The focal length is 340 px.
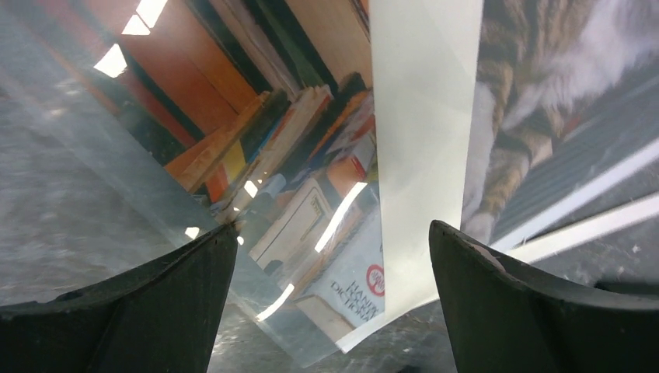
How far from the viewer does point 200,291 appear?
0.360ft

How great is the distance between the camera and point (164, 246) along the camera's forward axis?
14.3cm

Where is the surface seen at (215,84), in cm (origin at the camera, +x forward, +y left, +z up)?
(11.6, 4.2, 3.6)

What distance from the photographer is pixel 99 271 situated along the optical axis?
0.455 ft

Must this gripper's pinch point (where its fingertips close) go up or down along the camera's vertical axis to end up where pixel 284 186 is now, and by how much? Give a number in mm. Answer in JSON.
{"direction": "up", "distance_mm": 19}

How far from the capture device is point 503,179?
0.615 ft

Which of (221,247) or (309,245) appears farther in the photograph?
(309,245)

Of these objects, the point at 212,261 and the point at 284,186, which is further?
the point at 284,186

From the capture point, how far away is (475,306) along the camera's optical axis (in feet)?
0.326

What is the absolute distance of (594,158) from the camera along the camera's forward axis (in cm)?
20.5

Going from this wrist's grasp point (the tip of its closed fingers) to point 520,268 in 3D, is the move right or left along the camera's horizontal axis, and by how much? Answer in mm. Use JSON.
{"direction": "right", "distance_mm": 53}

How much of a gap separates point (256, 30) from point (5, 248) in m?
0.121

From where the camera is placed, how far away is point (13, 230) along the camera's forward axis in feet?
0.394

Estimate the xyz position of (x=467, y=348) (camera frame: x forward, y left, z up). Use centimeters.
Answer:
(10.6, -4.2, -5.1)

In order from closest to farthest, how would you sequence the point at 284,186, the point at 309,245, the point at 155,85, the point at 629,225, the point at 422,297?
the point at 155,85 → the point at 284,186 → the point at 309,245 → the point at 422,297 → the point at 629,225

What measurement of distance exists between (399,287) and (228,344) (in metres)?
0.105

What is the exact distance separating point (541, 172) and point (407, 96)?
0.357 ft

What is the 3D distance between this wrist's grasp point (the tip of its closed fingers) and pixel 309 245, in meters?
0.024

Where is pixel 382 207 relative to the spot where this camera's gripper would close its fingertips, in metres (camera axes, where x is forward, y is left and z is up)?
(0.020, -0.026, 0.009)

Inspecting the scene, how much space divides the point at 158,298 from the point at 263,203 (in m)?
0.068

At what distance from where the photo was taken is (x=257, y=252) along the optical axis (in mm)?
160

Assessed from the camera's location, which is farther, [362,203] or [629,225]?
[629,225]

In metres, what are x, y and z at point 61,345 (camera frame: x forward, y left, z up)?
(0.054, 0.045, -0.026)

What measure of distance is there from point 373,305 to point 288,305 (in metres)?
0.056

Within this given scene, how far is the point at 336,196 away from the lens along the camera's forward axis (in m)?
0.157

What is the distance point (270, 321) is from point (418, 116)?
5.29 inches

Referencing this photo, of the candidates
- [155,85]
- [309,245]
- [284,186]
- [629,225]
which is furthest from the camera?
[629,225]
